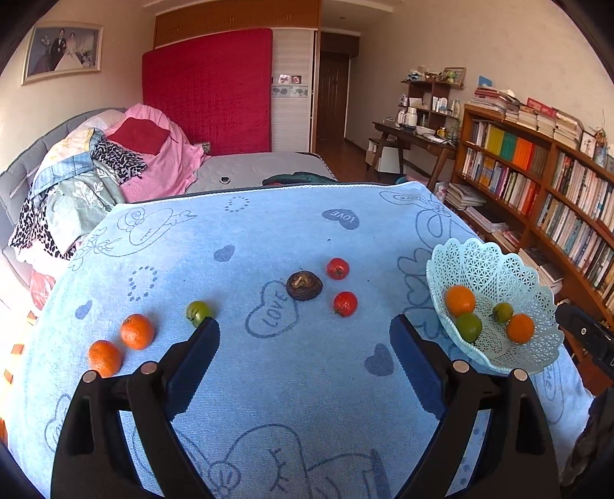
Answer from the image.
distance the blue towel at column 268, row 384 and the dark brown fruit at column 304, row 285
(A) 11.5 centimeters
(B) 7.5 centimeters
(A)
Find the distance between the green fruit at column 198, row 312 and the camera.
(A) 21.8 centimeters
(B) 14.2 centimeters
(A)
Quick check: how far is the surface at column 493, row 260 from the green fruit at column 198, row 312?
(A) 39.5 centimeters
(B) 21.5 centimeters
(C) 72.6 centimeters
(A)
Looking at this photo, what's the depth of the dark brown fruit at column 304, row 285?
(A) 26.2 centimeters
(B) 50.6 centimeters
(A)
